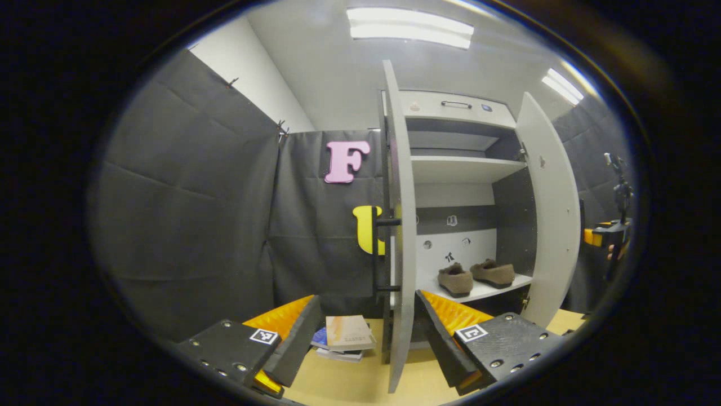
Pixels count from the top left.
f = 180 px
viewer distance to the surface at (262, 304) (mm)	727
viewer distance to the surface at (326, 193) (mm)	1098
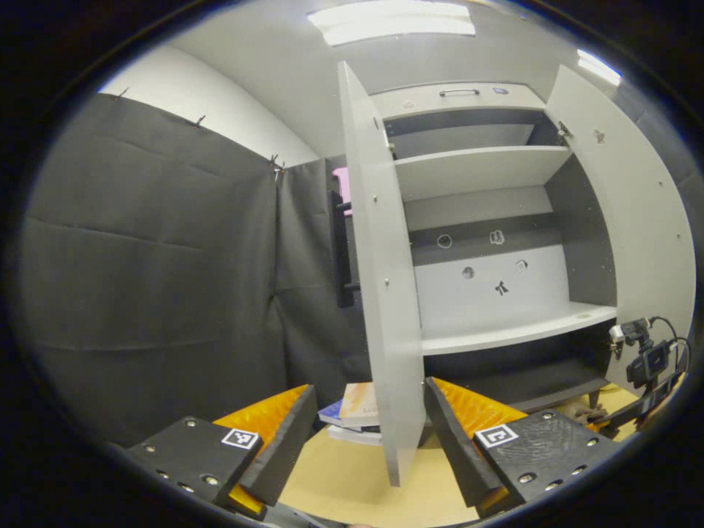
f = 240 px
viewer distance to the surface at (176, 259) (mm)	703
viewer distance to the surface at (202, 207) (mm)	857
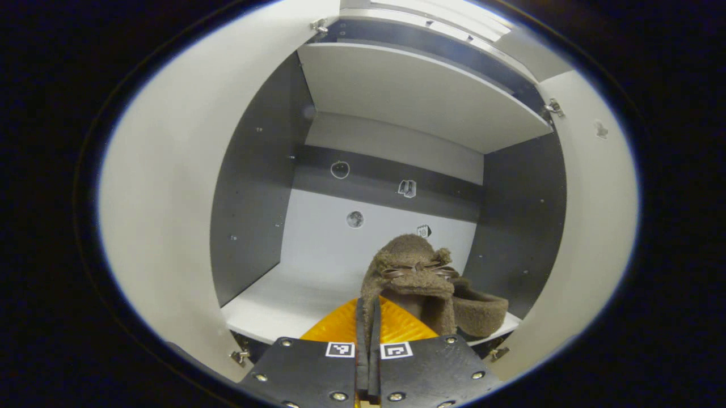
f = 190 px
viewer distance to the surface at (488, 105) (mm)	227
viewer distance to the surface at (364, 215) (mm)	424
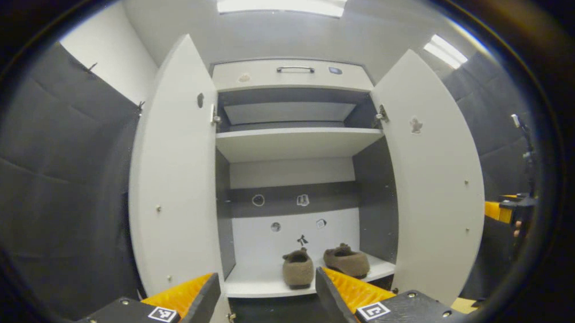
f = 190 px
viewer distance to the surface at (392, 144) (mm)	486
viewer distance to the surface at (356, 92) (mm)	560
